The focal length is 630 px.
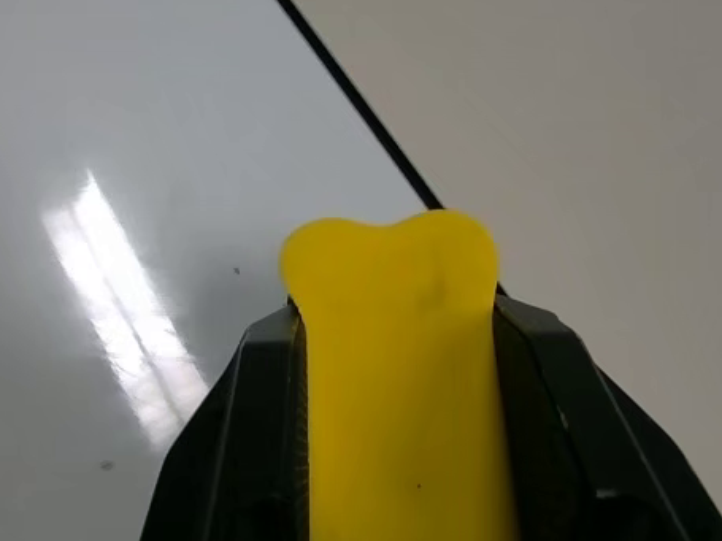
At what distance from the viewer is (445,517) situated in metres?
0.08

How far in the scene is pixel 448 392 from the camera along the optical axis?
0.09 m

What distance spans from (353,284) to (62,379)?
0.06m

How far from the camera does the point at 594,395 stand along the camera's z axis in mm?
72

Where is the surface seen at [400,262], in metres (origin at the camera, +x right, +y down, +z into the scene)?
(0.006, -0.001, 0.098)

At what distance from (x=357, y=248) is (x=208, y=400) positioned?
35 millimetres

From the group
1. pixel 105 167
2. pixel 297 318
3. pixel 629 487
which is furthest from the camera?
pixel 105 167

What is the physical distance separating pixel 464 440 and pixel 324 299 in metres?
0.03

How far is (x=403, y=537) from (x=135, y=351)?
6.4 cm

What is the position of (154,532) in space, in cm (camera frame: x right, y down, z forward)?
(-2.0, 2.6, 6.1)

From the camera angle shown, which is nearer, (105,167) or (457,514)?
(457,514)

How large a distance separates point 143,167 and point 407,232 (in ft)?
0.21

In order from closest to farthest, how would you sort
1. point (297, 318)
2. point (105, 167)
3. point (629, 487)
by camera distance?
point (629, 487)
point (297, 318)
point (105, 167)

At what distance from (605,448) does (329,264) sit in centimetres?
4.8

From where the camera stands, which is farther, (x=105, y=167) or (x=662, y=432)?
(x=105, y=167)

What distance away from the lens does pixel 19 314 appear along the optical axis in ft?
0.38

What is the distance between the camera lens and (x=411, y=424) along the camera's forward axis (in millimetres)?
86

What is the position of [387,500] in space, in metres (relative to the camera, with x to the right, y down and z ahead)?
(0.003, 0.030, 0.081)

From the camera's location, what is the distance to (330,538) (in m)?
0.08

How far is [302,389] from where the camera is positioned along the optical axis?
0.261 ft

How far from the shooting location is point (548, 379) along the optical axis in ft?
0.24

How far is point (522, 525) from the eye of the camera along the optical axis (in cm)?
7.8

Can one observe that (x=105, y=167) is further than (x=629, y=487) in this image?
Yes
